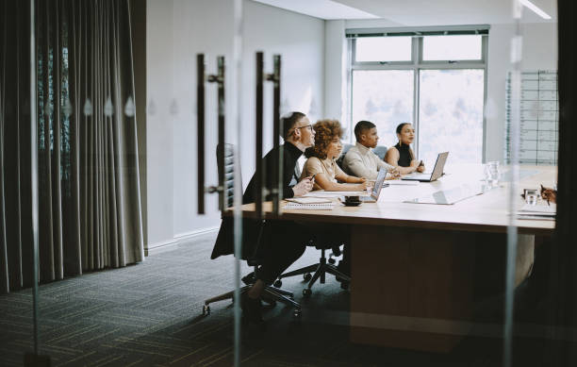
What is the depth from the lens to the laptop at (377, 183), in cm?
409.8
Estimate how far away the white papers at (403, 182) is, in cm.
511.1
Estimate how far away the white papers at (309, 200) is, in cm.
393.4
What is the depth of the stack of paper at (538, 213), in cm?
321.9
